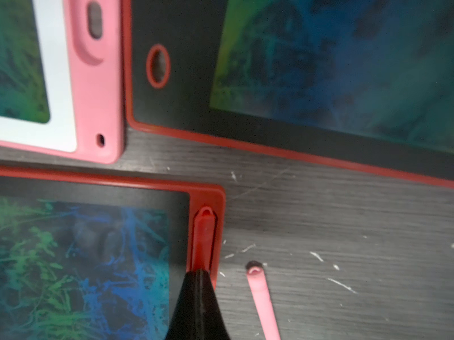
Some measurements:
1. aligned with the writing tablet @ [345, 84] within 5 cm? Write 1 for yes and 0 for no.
0
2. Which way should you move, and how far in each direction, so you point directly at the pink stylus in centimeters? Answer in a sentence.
In the wrist camera view, aligning the jaws with the pink stylus takes a move of 2.6 cm to the right and 0.1 cm up.
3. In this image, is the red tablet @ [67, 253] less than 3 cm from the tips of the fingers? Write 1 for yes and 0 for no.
0
